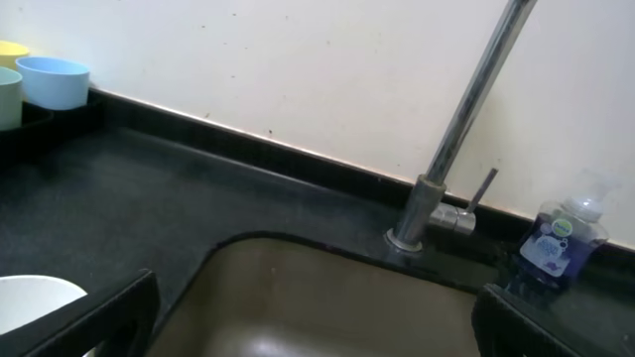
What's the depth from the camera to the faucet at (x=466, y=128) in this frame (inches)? Around 15.0 inches.
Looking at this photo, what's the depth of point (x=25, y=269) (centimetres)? Around 26.2 centimetres.
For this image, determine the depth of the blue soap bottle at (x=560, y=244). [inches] Around 18.0 inches.
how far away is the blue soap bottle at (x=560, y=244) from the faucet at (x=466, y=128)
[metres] Around 0.241 metres.
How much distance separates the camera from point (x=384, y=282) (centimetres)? Around 41.4 centimetres.
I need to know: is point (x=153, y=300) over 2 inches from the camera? Yes.
